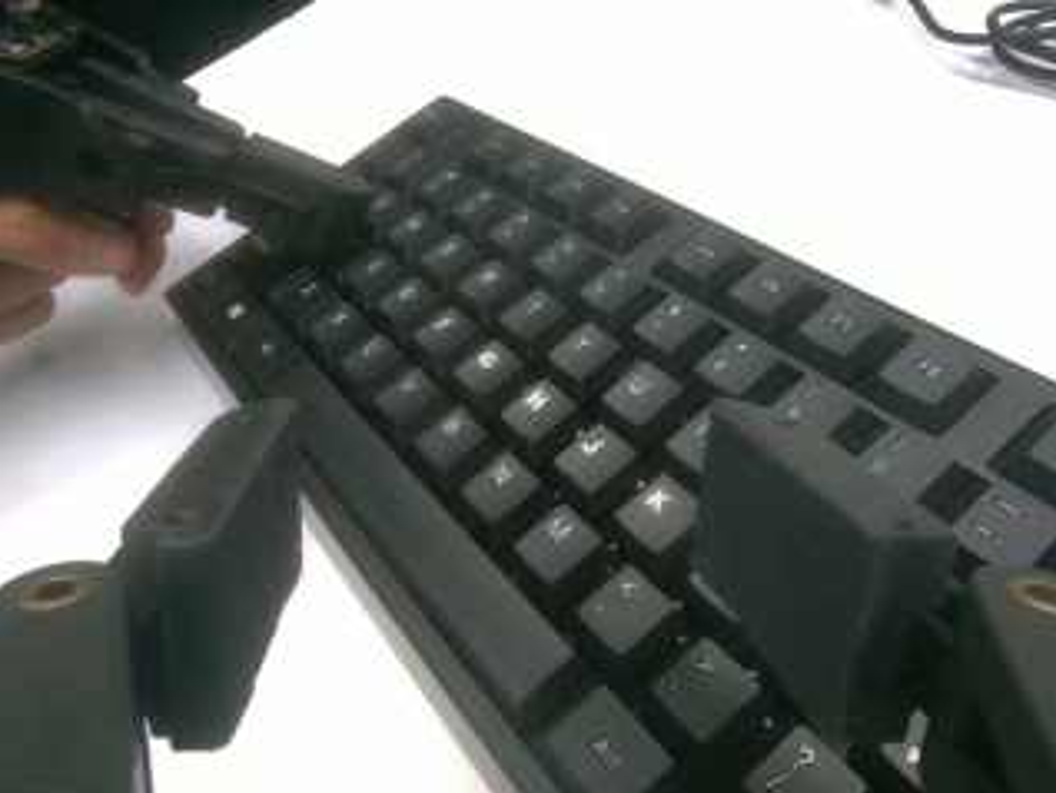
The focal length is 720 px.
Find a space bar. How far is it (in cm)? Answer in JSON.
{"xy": [509, 648], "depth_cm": 13.7}
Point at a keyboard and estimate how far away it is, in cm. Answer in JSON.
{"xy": [506, 356], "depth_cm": 18.0}
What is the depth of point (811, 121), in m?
0.235
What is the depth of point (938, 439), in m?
0.139
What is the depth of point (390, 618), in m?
0.169
